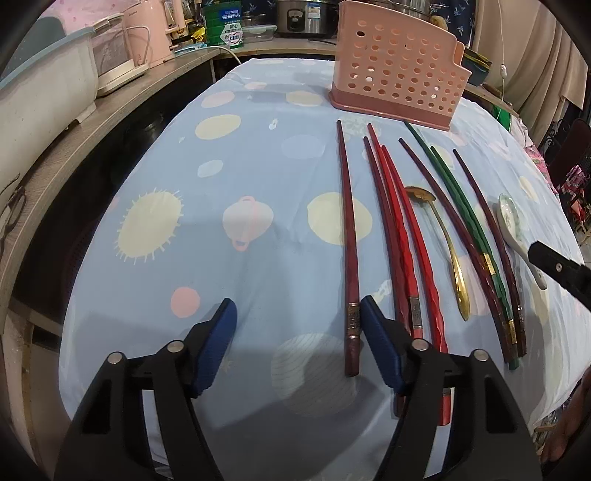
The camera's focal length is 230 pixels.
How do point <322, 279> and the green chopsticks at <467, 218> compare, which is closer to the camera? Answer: Point <322, 279>
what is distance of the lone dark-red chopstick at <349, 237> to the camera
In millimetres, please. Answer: 145 mm
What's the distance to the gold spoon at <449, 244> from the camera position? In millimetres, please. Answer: 138 mm
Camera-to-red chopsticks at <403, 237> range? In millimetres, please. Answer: 143 mm
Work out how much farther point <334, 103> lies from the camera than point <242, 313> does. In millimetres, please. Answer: 132 mm
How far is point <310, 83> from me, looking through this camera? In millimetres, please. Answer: 296 mm
